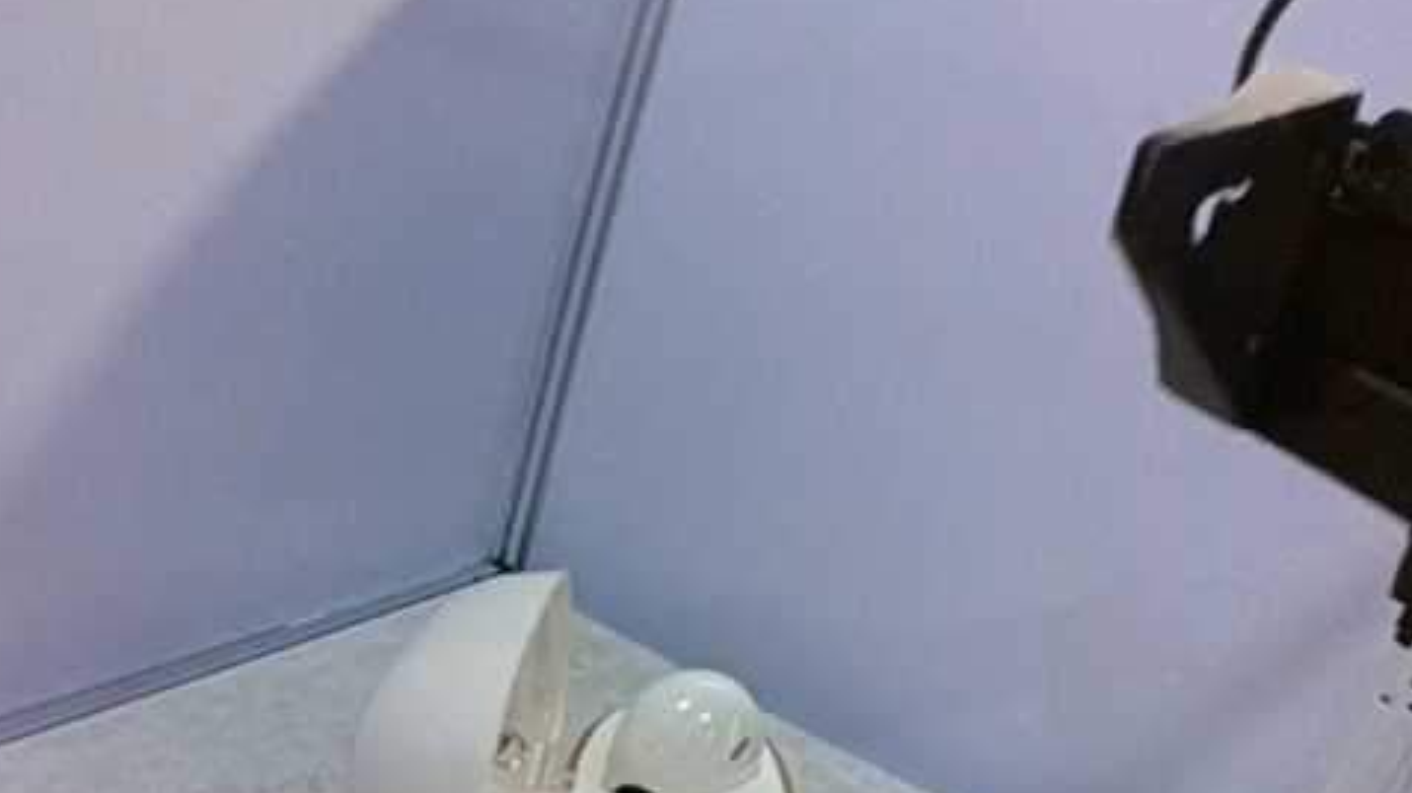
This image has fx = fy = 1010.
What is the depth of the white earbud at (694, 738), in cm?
9.4
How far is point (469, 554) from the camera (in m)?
1.02
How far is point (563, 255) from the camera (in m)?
0.96
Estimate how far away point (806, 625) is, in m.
0.92
